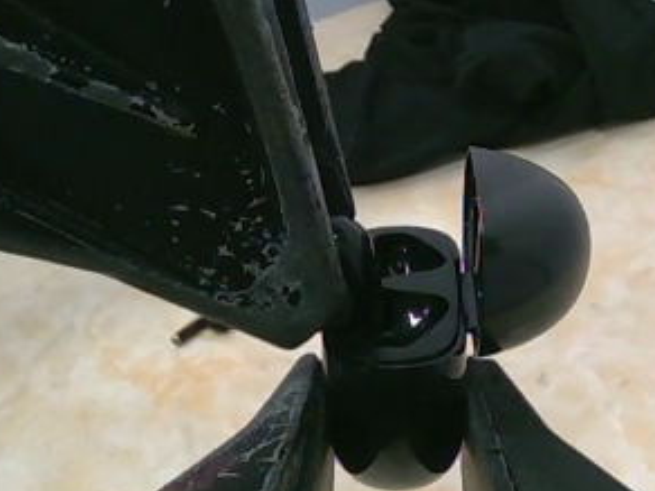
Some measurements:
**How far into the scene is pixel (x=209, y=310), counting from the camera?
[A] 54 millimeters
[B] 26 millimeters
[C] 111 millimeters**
C

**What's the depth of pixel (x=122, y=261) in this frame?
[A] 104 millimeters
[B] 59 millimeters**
A

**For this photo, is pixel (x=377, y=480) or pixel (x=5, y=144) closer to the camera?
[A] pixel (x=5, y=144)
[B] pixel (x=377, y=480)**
A

